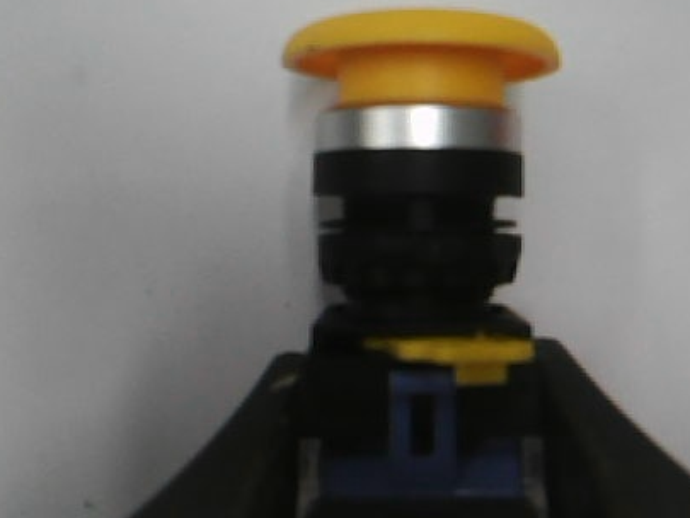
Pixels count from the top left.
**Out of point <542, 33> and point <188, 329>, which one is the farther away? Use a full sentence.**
As for point <542, 33> and point <188, 329>, the farther away is point <188, 329>.

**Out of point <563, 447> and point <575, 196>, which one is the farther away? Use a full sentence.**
As for point <563, 447> and point <575, 196>, the farther away is point <575, 196>.

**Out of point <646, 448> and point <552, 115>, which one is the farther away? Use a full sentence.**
As for point <646, 448> and point <552, 115>, the farther away is point <552, 115>.

